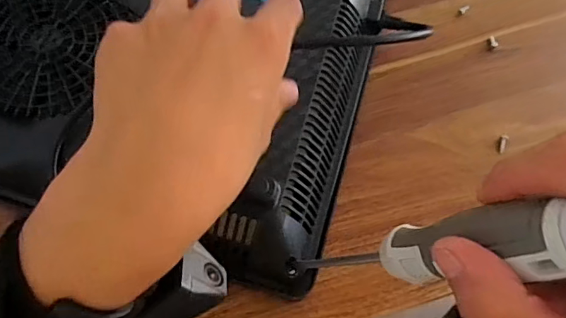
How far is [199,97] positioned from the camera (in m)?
0.176

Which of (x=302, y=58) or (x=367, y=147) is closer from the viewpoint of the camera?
(x=302, y=58)

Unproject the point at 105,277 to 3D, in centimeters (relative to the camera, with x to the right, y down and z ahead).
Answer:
(-6.1, 4.0, 15.9)

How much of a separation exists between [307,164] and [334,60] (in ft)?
0.271

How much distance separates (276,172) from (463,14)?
0.800 feet

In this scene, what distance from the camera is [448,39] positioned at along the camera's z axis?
421 millimetres

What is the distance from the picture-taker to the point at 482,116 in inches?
15.41

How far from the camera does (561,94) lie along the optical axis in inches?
15.97

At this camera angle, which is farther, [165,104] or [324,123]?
[324,123]

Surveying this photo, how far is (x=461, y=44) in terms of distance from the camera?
0.419 meters

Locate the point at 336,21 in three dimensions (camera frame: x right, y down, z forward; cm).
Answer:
(3.7, -10.0, 36.0)

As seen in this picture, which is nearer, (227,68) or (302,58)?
(227,68)

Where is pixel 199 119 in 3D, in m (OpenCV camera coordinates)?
(-0.030, -0.014, 0.172)

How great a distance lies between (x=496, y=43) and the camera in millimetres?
421

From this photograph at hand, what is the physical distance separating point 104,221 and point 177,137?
0.039m

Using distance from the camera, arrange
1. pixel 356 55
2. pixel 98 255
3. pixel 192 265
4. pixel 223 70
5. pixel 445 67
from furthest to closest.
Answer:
pixel 445 67 → pixel 356 55 → pixel 192 265 → pixel 223 70 → pixel 98 255

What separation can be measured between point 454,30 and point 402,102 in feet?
0.284

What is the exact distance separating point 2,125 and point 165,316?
189mm

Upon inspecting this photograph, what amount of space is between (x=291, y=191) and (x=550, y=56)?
26.1 centimetres

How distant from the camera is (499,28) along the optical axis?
430 millimetres

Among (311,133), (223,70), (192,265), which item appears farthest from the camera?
(311,133)

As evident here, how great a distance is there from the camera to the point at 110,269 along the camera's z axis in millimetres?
159

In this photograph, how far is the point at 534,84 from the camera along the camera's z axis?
16.13 inches
